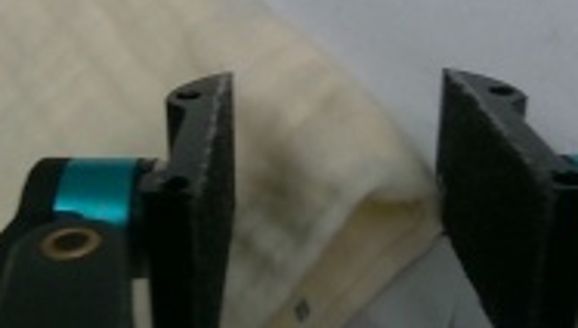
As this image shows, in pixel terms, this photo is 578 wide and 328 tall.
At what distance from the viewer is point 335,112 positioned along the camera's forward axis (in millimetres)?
98

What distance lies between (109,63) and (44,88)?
1.5cm

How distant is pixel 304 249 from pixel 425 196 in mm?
18

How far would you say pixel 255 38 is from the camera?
0.358 ft

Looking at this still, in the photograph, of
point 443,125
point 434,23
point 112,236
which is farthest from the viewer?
point 434,23

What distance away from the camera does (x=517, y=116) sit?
8.2 cm

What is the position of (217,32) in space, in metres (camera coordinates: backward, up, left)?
(-0.113, 0.022, 0.012)

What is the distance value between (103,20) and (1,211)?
0.043m

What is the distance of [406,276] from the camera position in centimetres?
10.7

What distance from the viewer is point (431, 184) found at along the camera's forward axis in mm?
96

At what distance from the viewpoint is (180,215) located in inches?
2.76

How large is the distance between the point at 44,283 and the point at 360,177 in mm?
46

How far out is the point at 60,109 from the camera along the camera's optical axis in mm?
129

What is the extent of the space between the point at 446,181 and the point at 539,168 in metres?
0.023

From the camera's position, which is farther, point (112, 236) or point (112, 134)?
point (112, 134)

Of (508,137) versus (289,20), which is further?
(289,20)

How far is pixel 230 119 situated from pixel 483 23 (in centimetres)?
5.4

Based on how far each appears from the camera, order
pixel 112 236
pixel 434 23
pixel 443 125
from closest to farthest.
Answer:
1. pixel 112 236
2. pixel 443 125
3. pixel 434 23

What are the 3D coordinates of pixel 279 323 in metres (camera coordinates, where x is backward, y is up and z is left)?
(-0.107, -0.024, 0.001)

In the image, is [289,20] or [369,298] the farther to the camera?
[289,20]

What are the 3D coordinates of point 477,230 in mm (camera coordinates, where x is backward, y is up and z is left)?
(-85, -8, -23)

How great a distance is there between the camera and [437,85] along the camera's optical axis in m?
0.119

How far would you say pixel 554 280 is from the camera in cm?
7.1
